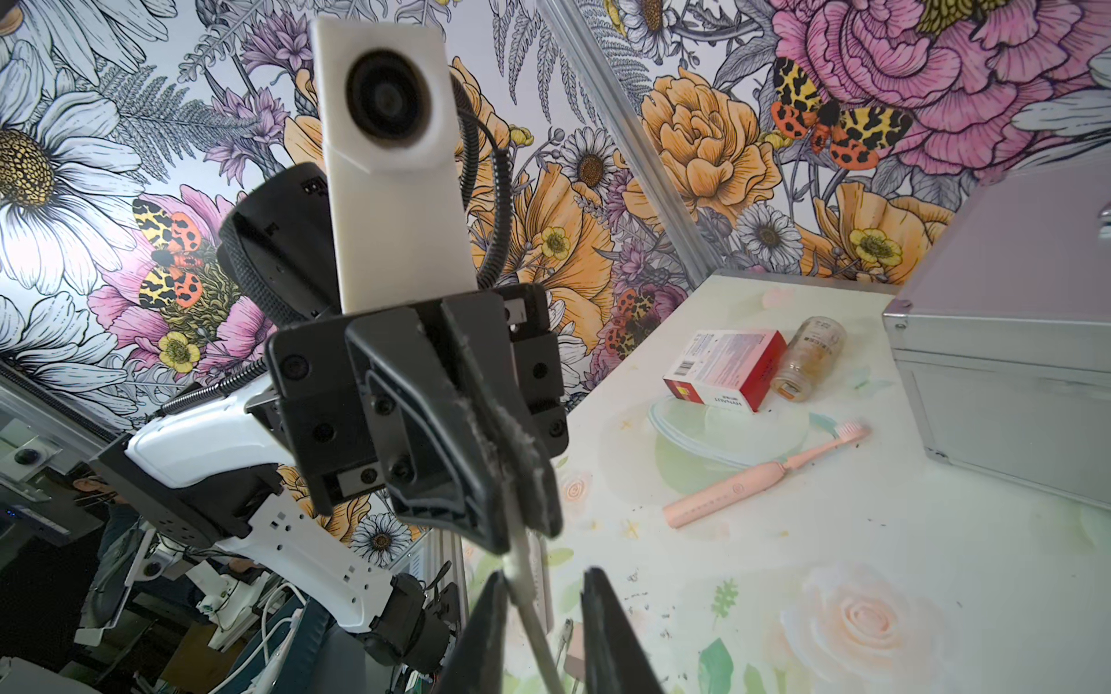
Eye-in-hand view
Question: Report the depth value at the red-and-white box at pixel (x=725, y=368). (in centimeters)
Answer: 52.3

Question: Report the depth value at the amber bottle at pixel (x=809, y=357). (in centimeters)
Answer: 46.2

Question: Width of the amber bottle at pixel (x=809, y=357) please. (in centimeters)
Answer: 6.2

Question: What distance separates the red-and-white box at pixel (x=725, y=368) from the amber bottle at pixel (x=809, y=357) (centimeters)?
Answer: 9.5

